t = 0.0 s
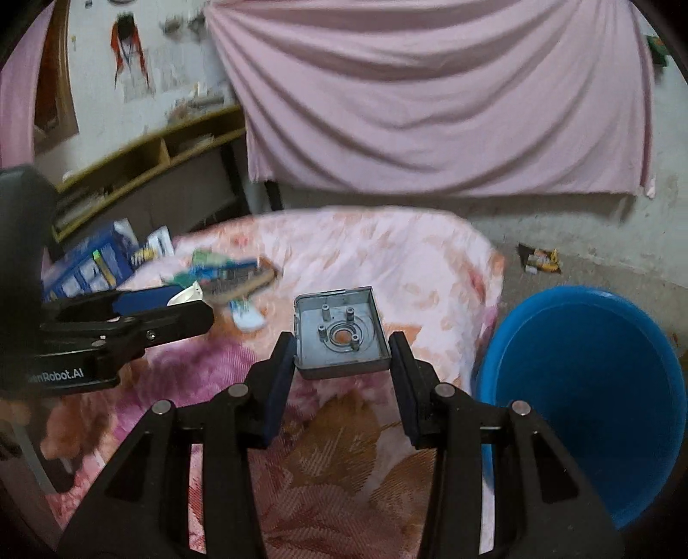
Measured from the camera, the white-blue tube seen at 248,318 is 7.9 inches away.
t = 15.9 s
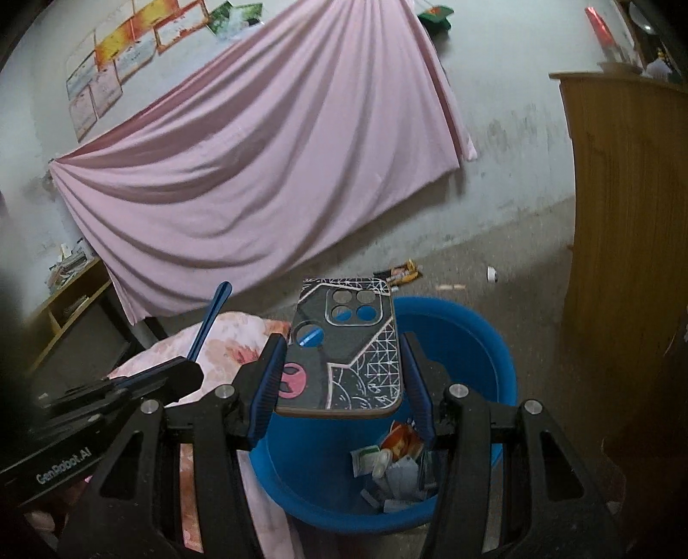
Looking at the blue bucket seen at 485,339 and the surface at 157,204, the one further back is the surface at 157,204.
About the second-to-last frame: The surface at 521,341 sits 8.4 inches from the camera.
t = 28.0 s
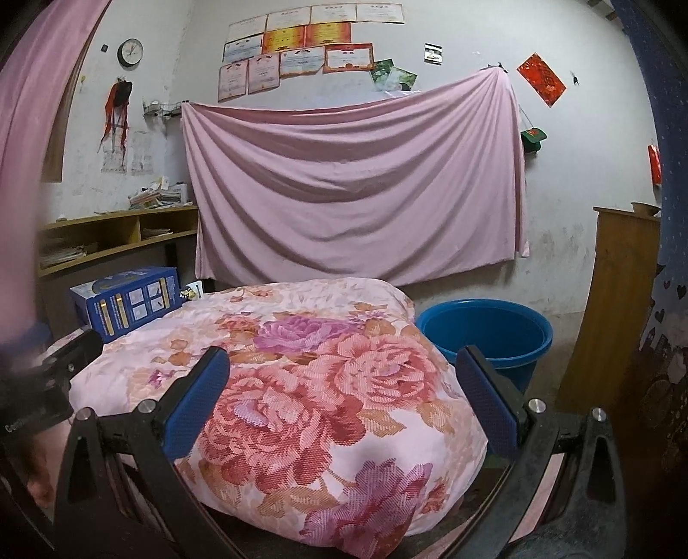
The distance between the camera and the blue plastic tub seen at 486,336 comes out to 20.4 inches.
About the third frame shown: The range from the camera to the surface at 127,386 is 7.1 inches.
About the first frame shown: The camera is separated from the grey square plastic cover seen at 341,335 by 4.7 inches.
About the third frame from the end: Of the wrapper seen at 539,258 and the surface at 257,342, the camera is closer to the surface at 257,342.
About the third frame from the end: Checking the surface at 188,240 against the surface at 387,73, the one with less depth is the surface at 188,240.
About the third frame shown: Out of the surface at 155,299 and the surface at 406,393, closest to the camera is the surface at 406,393.
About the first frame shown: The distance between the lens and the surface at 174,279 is 9.9 inches.
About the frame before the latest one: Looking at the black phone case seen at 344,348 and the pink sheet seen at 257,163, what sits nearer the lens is the black phone case.
